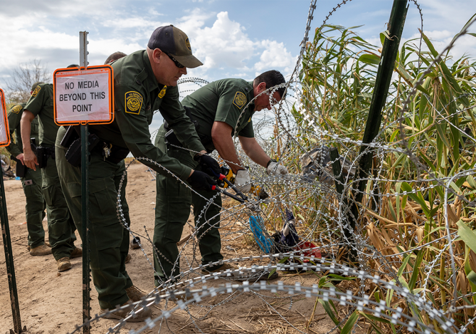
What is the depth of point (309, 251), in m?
2.596
